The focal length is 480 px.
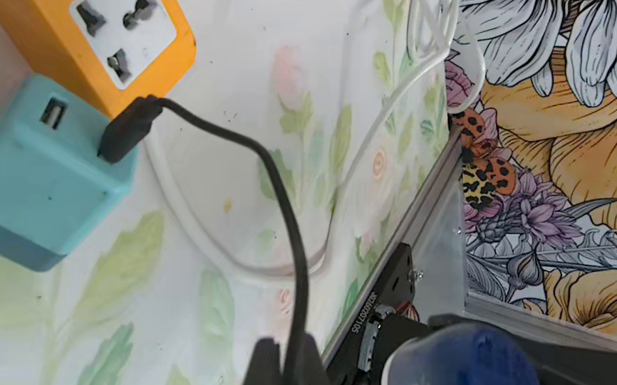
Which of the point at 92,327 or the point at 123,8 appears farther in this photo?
the point at 92,327

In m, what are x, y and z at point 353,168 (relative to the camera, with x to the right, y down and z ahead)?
(0.033, -0.020, 0.377)

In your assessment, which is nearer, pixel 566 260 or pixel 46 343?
pixel 46 343

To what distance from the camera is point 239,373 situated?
1.015 ft

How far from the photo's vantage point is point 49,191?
14.1cm

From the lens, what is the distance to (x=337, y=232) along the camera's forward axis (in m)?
0.38

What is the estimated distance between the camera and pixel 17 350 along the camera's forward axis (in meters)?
0.18

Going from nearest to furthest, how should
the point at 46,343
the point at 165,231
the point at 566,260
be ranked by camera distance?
1. the point at 46,343
2. the point at 165,231
3. the point at 566,260

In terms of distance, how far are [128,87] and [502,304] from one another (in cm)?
75.4

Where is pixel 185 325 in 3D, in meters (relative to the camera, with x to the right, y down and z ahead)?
(-0.064, 0.061, 0.260)

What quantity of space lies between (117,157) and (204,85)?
10.0 centimetres

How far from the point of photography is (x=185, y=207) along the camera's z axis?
9.37 inches

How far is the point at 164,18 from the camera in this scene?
0.17 metres

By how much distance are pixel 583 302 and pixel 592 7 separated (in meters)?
0.40

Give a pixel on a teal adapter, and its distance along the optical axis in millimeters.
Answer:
(33, 176), 137 millimeters

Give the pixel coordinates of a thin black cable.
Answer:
(283, 201)

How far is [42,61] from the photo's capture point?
156 millimetres

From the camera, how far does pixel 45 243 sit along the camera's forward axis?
0.15 m

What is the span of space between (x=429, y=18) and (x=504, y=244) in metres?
0.40
